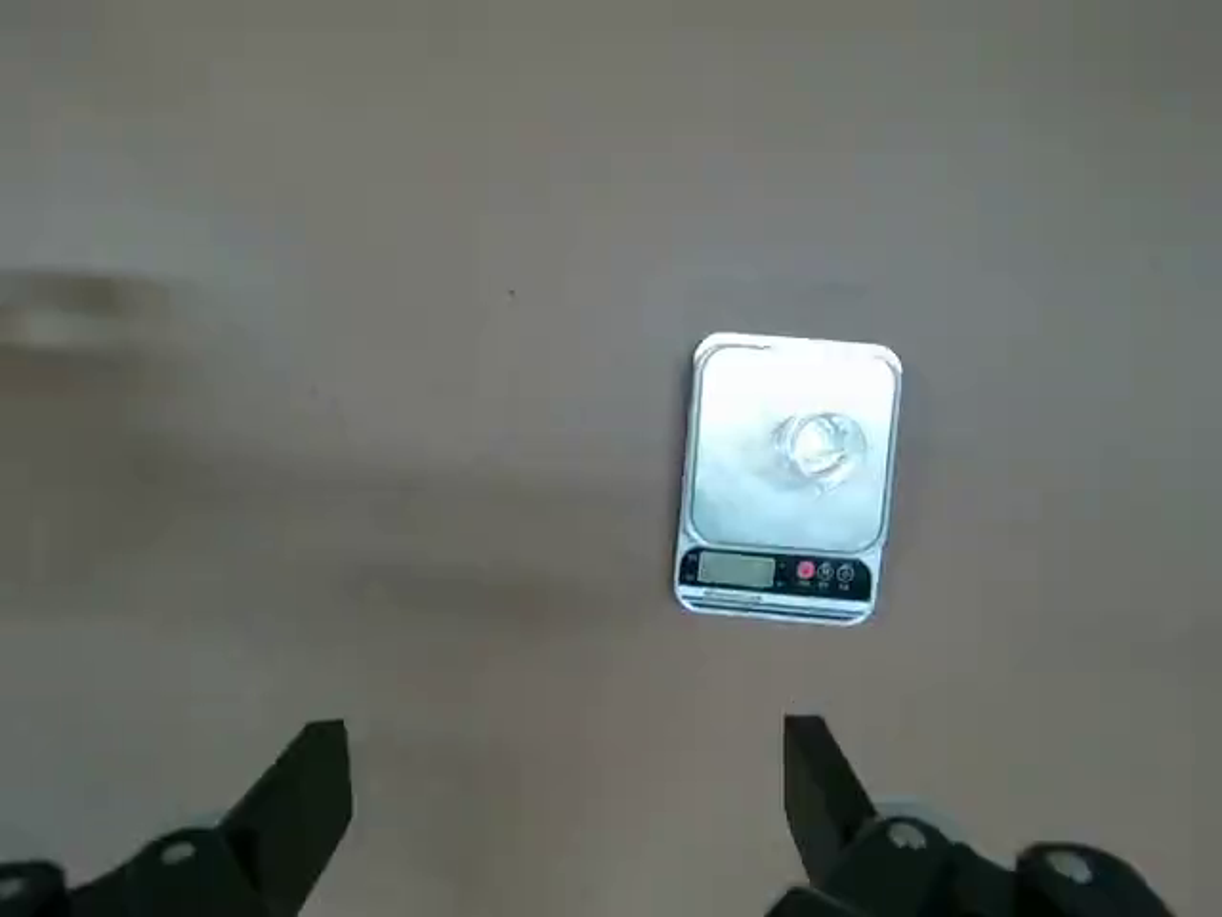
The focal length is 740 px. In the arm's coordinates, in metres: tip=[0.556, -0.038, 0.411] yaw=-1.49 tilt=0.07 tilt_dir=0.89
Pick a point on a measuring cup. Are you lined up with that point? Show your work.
Measuring cup: at (816, 444)
Spot straight below the gripper: (631, 498)
Error right in the picture ≈ 0.131 m
Error up in the picture ≈ 0.042 m
Picture right, in the arm's axes = (cos(yaw), sin(yaw)) = (cos(-1.49), sin(-1.49)) = (0.081, -0.997)
Picture up, in the arm's axes = (-sin(yaw), cos(yaw)) = (0.997, 0.081)
Move = error right × picture right + error up × picture up = 0.131 × (0.081, -0.997) + 0.042 × (0.997, 0.081) = (0.052, -0.127) m
Goal = tip + move = (0.556, -0.038) + (0.052, -0.127) = (0.608, -0.165) m
Distance to move = √(0.052² + (-0.127)²) = 0.137 m
Lined up (within 0.02 m)? 0.137 ≥ 0.02, so no
